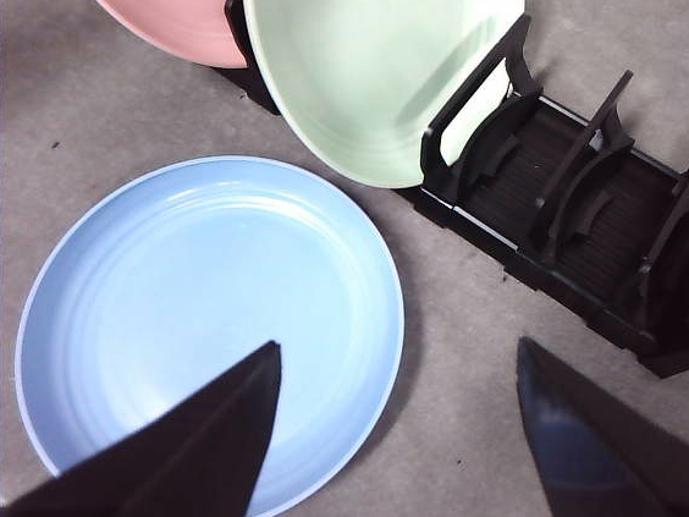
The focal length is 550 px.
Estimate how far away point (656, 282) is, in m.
0.32
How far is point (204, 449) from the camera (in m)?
0.08
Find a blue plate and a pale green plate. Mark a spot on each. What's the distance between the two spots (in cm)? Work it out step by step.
Blue plate: pixel (213, 258), depth: about 32.7 cm
Pale green plate: pixel (370, 25), depth: about 31.3 cm
Difference in the image plane: about 16.3 cm
Depth difference = 32.7 - 31.3 = 1.4 cm
Distance = sqrt(difference in the image plane^2 + depth difference^2) = sqrt(16.3^2 + 1.4^2) = 16.4 cm
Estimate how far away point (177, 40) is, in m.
0.33
